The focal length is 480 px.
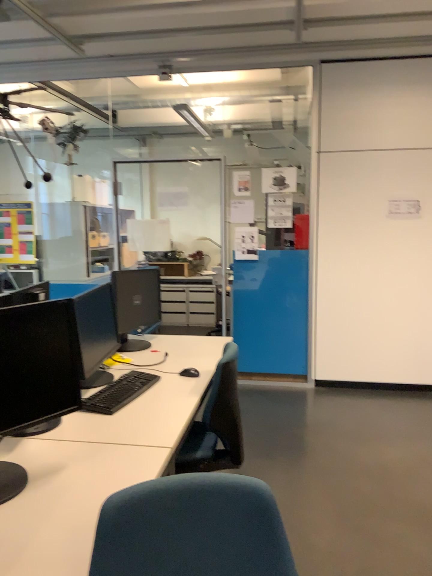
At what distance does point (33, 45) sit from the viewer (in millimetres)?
3736

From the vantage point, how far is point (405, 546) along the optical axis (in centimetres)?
221

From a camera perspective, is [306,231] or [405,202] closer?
[405,202]

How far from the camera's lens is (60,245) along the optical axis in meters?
4.66

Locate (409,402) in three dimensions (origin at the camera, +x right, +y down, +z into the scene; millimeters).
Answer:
(1594, 964, 3971)

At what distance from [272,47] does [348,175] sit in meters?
1.22

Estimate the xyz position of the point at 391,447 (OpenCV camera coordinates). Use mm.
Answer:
(1147, 1061, 3154)

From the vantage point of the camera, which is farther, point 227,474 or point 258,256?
point 258,256

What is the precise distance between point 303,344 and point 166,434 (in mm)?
2834

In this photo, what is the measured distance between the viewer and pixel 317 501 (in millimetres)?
2547

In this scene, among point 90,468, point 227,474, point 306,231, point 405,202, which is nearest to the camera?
point 227,474

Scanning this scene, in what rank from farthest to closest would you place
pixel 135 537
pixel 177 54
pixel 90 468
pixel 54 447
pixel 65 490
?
pixel 177 54
pixel 54 447
pixel 90 468
pixel 65 490
pixel 135 537

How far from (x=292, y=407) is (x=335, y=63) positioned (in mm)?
2865

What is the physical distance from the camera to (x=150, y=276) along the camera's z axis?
10.3 ft

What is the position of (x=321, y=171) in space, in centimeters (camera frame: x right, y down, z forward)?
(90, -99, 414)

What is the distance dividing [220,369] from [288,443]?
1.36m

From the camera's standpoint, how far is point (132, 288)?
290 cm

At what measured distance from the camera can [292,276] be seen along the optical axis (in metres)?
4.33

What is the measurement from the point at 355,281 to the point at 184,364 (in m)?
2.22

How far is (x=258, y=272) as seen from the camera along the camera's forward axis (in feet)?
14.4

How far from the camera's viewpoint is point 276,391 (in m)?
4.27

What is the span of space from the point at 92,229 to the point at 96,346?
2693mm

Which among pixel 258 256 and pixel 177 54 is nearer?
pixel 177 54
